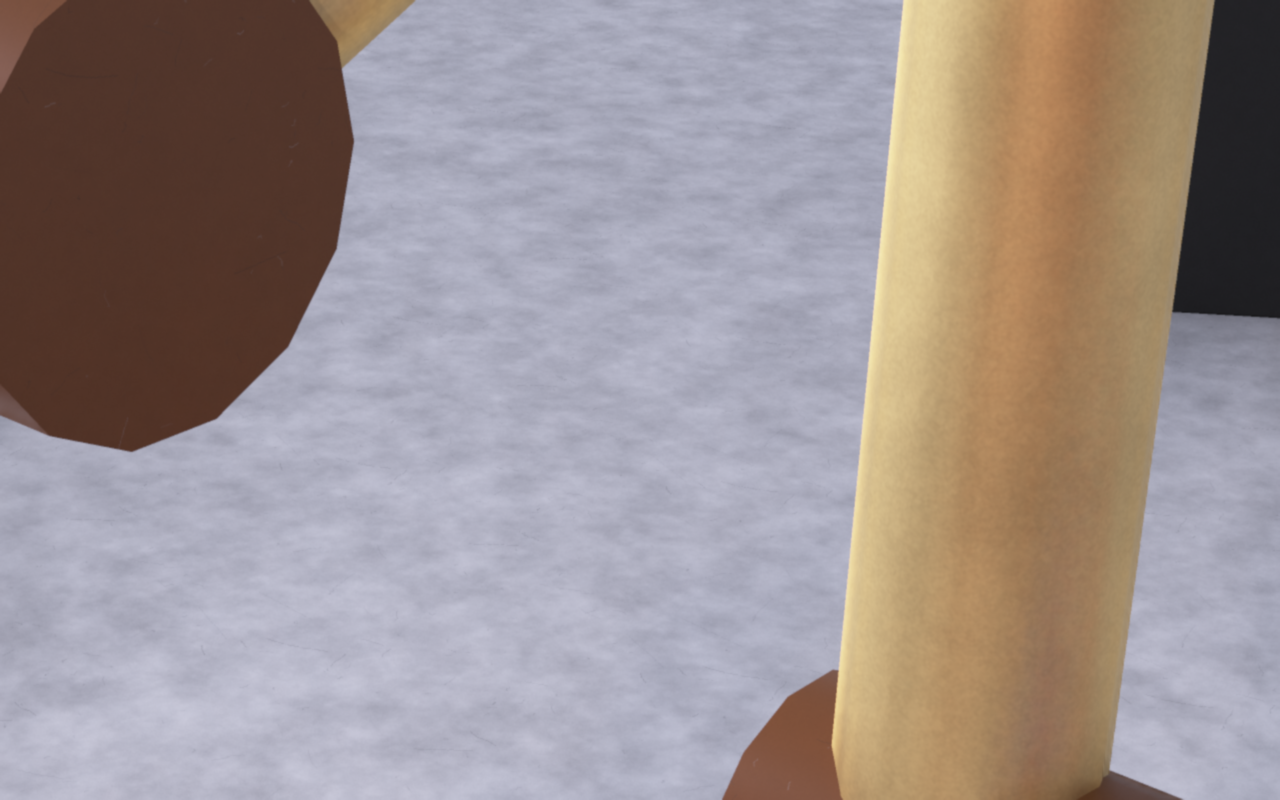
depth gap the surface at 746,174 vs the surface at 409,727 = 1.38 meters
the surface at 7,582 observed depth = 2.79 meters
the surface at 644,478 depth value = 3.05 meters
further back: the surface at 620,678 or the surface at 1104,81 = the surface at 620,678
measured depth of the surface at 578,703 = 2.61 meters
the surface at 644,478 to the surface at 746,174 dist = 0.98 meters
